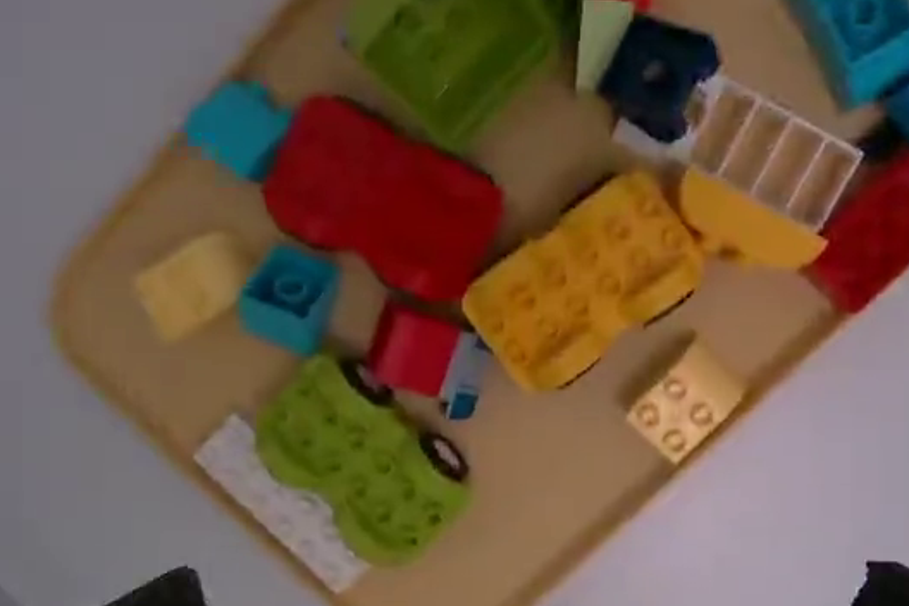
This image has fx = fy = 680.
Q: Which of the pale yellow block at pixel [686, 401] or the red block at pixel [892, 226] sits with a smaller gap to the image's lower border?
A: the pale yellow block
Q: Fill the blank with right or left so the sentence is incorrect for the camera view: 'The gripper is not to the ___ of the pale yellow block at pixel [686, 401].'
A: left
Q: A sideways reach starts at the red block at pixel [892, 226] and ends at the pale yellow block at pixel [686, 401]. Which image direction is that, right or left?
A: left
